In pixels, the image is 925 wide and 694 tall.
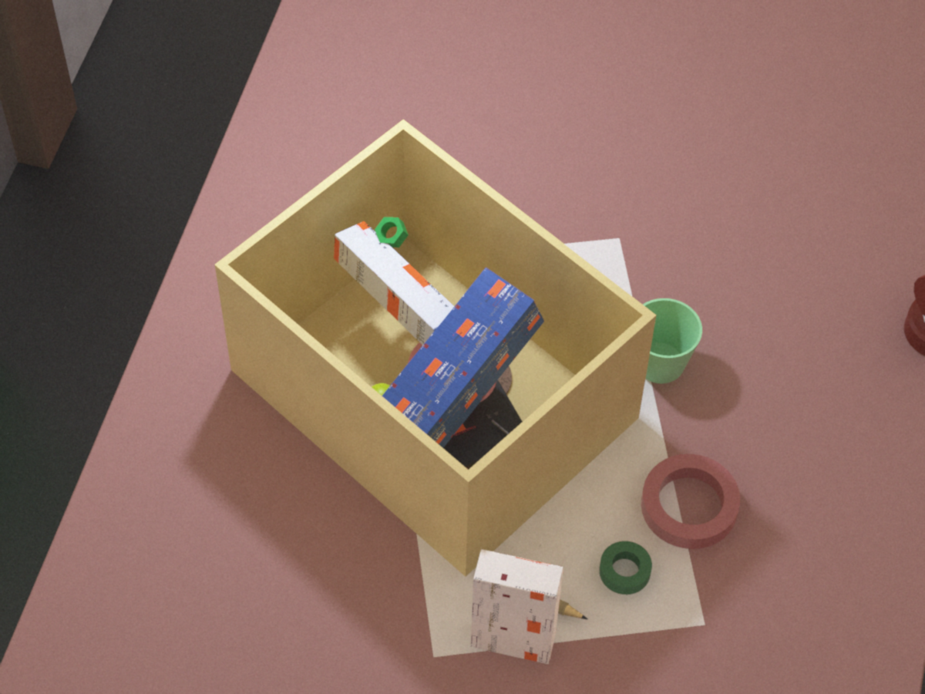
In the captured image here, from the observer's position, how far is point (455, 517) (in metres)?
2.169

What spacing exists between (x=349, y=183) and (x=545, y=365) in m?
0.332

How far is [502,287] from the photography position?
7.260 feet

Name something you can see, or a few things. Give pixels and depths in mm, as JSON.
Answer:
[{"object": "cup", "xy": [671, 339], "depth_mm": 2431}]

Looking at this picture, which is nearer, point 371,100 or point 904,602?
point 904,602

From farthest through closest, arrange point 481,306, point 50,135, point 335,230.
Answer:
point 50,135
point 335,230
point 481,306

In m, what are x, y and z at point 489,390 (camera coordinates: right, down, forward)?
(0.030, 0.049, 2.242)

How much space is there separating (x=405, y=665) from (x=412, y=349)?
1.374 ft

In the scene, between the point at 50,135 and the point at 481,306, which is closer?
the point at 481,306

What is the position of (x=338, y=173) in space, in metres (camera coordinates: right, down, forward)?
(-0.144, -0.202, 2.305)

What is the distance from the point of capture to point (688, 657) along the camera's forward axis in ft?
7.259

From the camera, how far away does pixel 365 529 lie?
229.6 centimetres

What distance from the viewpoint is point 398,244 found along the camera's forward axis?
2.329 metres

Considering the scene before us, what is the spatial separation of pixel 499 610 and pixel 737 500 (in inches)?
13.62

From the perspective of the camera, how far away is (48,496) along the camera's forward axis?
337.9cm

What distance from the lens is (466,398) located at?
220.3 centimetres

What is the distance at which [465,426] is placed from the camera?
232.3cm

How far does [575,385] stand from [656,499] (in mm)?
225
